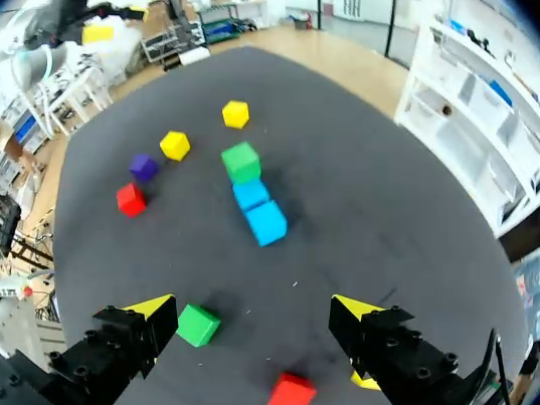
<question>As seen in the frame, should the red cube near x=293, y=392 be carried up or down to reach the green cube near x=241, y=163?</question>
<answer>up</answer>
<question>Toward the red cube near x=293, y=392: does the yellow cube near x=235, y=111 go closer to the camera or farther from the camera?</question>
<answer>closer</answer>
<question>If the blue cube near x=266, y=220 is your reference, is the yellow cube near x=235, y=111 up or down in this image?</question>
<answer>up</answer>
